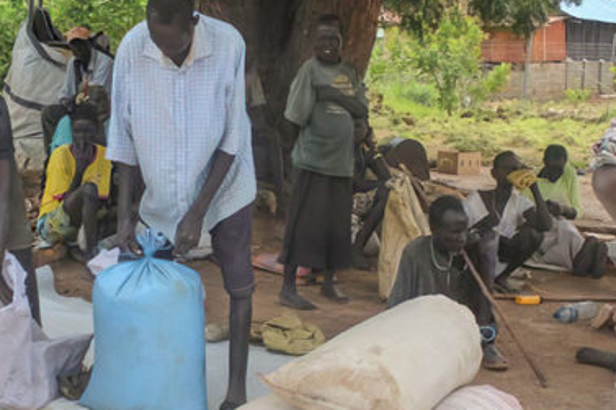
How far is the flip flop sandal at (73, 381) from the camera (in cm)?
348.8
